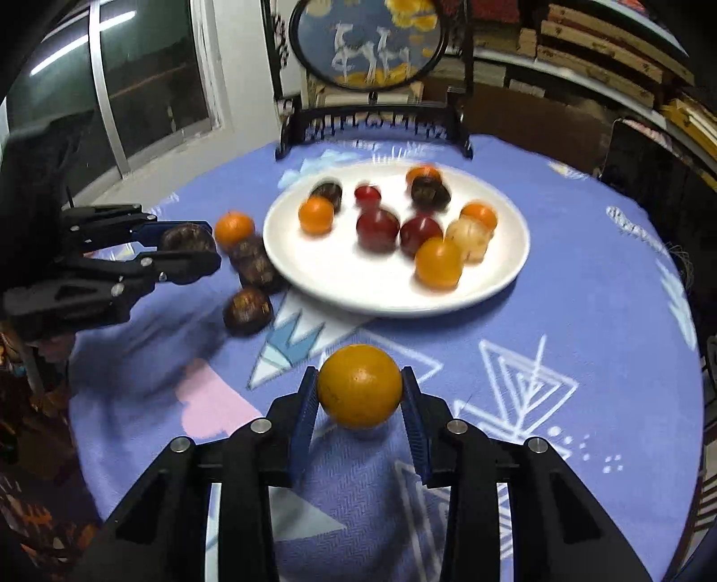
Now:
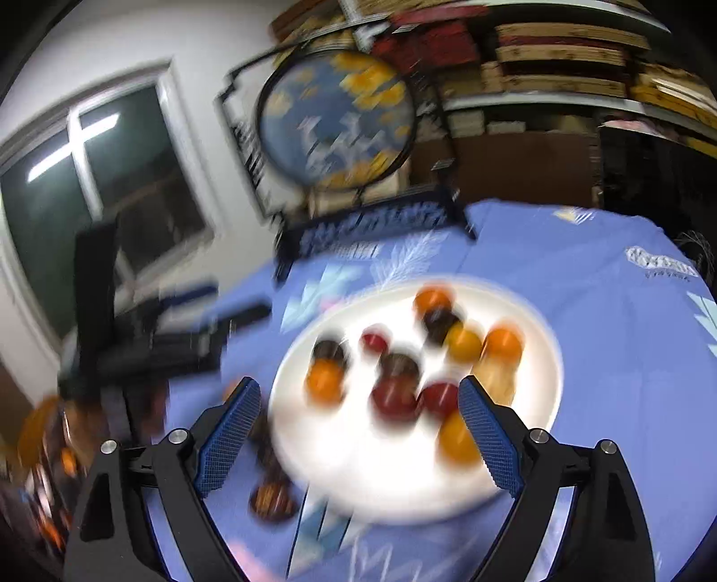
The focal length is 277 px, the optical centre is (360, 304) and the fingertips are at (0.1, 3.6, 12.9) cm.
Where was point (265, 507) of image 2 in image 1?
[242, 306]
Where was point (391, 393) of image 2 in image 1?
[379, 216]
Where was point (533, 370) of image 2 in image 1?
[503, 240]
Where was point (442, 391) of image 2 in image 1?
[422, 221]
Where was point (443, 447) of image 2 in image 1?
[420, 266]
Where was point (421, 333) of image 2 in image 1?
[409, 199]
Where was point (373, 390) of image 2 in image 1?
[361, 216]
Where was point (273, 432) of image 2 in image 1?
[261, 246]
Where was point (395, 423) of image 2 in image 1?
[375, 250]
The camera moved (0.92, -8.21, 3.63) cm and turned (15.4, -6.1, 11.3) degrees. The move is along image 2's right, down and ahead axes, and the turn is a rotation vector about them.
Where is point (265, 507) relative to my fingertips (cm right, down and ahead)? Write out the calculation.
Same point in image 1: (242, 306)
Lens distortion: too large to triangulate
Depth ≈ 15.5 cm
Right of the camera ≈ -7.0 cm
Down from the camera ≈ 15.0 cm
From the fingertips = (right, down, depth) − fingertips = (-7.0, 15.0, 15.5) − (0.1, 3.6, 12.9) = (-7.1, 11.4, 2.6) cm
Between the fingers? no
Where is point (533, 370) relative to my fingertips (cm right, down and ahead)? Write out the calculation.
Same point in image 1: (503, 240)
Lens distortion: too large to triangulate
Depth ≈ 19.3 cm
Right of the camera ≈ 14.4 cm
Down from the camera ≈ 5.4 cm
From the fingertips = (right, down, depth) − fingertips = (14.4, 5.4, 19.3) − (0.1, 3.6, 12.9) = (14.3, 1.8, 6.4) cm
Between the fingers? no
